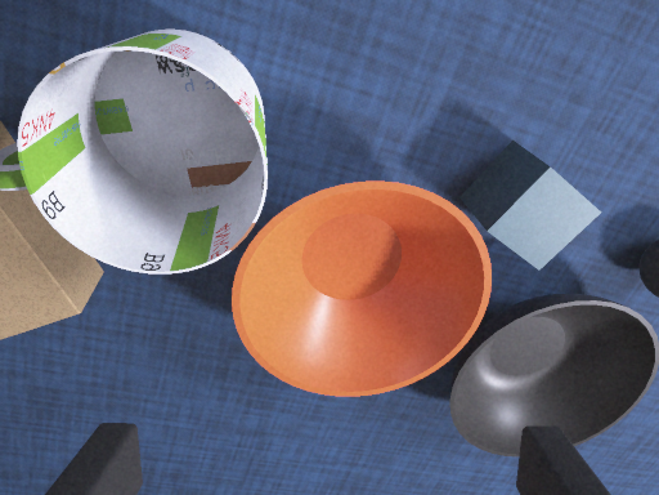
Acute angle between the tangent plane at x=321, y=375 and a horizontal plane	61°
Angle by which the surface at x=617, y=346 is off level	52°
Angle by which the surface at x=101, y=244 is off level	88°
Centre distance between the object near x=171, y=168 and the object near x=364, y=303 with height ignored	0.12 metres
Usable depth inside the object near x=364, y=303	0.04 metres
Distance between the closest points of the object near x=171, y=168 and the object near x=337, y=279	0.01 metres
